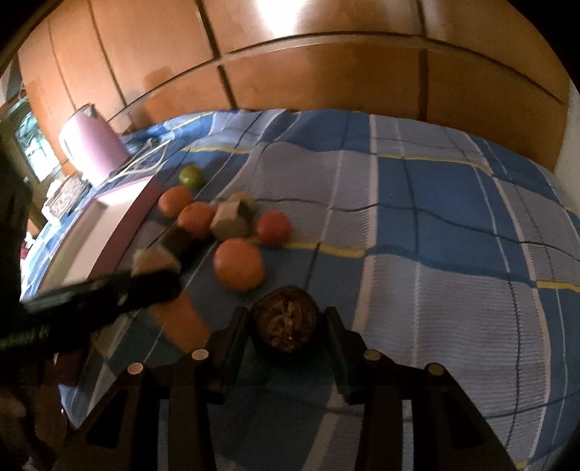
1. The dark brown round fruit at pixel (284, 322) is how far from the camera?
4.0 inches
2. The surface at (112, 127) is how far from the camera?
20.5 inches
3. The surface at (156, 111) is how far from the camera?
17.6 inches
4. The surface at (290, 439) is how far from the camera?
3.4 inches
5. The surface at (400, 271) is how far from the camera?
5.4 inches
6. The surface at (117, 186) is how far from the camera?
14.8 inches
